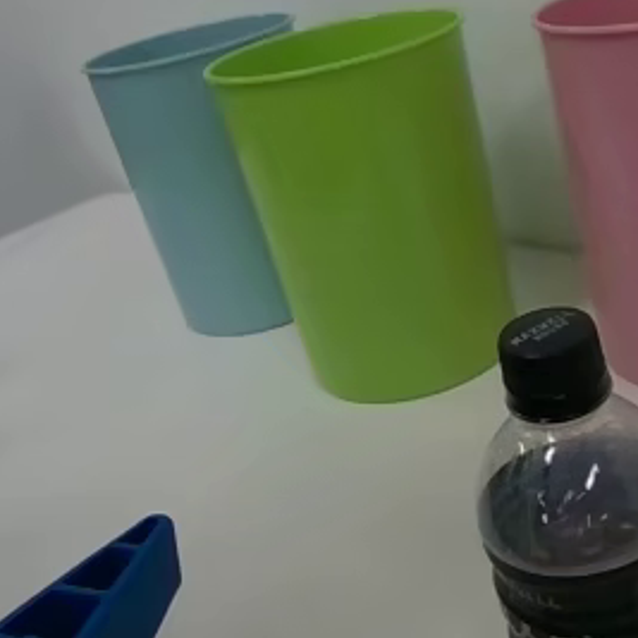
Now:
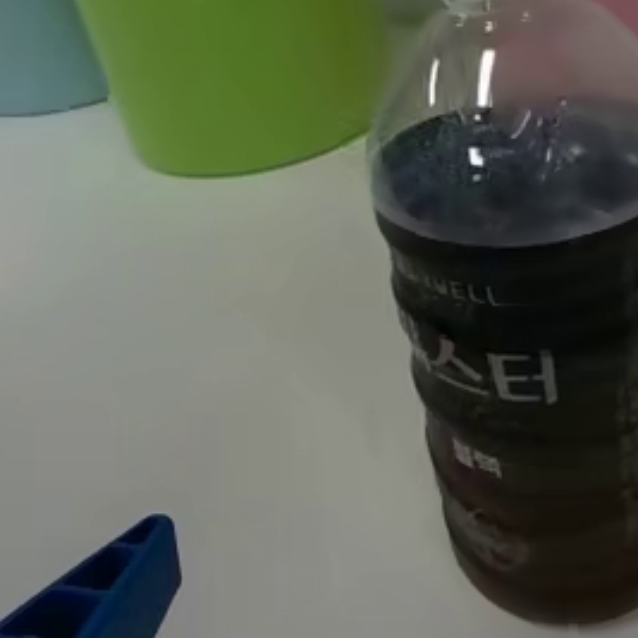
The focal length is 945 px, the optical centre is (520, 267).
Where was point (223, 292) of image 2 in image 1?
[380, 513]
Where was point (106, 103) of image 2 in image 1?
[291, 326]
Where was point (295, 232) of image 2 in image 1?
[437, 460]
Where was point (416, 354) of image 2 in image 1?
[509, 626]
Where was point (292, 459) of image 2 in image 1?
out of view
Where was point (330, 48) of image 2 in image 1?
[468, 301]
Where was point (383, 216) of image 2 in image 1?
[485, 542]
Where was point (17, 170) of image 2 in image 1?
[224, 388]
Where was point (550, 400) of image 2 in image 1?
out of view
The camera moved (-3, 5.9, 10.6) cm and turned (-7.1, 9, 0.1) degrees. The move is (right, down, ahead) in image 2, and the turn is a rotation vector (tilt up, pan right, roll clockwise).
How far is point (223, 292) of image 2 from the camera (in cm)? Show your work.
Same point in image 1: (380, 513)
Lens distortion: small
Corrected for the turn = (380, 513) rotated by (7.1, -9, -0.1) degrees = (229, 398)
Disparity in y = 398 - 292 = 106 px
Pixels from centre = 398 - 267 = 131 px
Depth = (focal length * move down - pixels from centre * move ahead) / disparity = (945 * 5.9 - 131 * 10.6) / 106 = (5575.5 - 1388.6) / 106 = 4186.9 / 106 = 39.5 cm
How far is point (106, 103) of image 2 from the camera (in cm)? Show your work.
Same point in image 1: (291, 326)
Lens distortion: small
Corrected for the turn = (291, 326) rotated by (7.1, -9, -0.1) degrees = (126, 209)
Disparity in y = 209 - 103 = 106 px
Pixels from centre = 209 - 267 = -58 px
Depth = (focal length * move down - pixels from centre * move ahead) / disparity = (945 * 5.9 - (-58) * 10.6) / 106 = (5575.5 - (-614.8)) / 106 = 6190.3 / 106 = 58.4 cm
